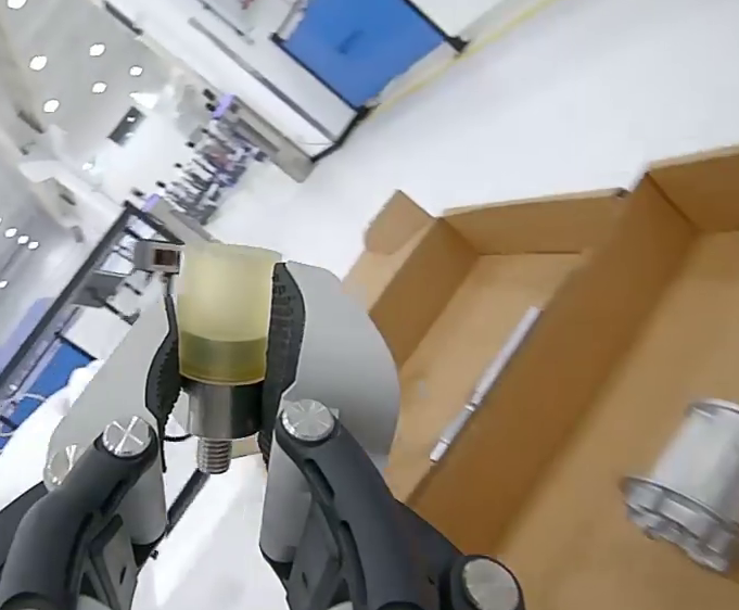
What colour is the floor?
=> The floor is white.
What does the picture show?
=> A robotic gripper holds a translucent yellowish cylinder with a metal base and threaded stud, near an open cardboard box with metal parts inside.
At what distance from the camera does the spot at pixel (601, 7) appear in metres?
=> 2.56m
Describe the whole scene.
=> A two-fingered gripper holds a yellowish cylindrical part with a threaded metal end. To the right, open cardboard compartments hold a thin silvery rod and a silvery cylindrical part. Behind them is a bright, tilted view of a large indoor space with a white floor, blue panels and ceiling lights.
